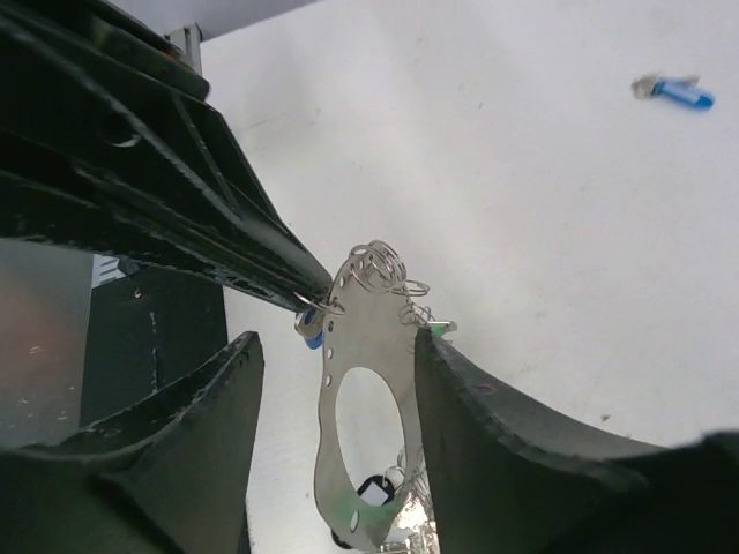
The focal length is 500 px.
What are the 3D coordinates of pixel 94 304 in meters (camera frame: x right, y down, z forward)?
(-0.248, 0.024, 0.433)

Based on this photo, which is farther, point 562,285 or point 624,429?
point 562,285

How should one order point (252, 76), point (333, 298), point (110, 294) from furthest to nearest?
point (252, 76)
point (110, 294)
point (333, 298)

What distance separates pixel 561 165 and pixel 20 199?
39.8 centimetres

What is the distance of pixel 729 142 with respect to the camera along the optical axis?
0.402 metres

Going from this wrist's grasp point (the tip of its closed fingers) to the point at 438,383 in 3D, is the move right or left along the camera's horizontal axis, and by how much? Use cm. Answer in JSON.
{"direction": "right", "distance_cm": 2.4}

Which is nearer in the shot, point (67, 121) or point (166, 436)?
point (166, 436)

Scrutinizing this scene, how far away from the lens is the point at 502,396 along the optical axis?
0.095 metres

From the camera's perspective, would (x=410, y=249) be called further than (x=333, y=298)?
Yes

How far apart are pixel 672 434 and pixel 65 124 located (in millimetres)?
330

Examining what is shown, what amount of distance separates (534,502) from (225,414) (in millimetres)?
60

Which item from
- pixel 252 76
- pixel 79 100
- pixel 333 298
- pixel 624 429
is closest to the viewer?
pixel 79 100

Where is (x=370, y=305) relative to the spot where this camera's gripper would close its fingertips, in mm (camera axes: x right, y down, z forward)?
(9, -9, 26)

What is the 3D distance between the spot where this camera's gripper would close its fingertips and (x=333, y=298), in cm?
2.6

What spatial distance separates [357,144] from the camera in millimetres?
482

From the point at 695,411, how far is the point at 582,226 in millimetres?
148

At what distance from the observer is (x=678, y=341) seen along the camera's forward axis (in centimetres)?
32.3

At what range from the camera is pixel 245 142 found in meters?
0.516

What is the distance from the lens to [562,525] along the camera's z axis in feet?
0.178

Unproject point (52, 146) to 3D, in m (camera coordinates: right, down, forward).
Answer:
(-0.073, -0.030, 0.111)

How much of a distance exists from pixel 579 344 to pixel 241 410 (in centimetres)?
27.9

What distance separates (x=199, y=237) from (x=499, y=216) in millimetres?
308

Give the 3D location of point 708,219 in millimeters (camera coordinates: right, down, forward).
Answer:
(242, -41, 368)

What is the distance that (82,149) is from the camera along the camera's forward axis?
115mm

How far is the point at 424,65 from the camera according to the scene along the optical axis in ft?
1.744

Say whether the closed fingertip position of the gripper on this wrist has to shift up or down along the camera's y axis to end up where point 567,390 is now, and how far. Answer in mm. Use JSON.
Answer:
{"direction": "down", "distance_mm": 53}

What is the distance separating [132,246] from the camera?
13.4cm
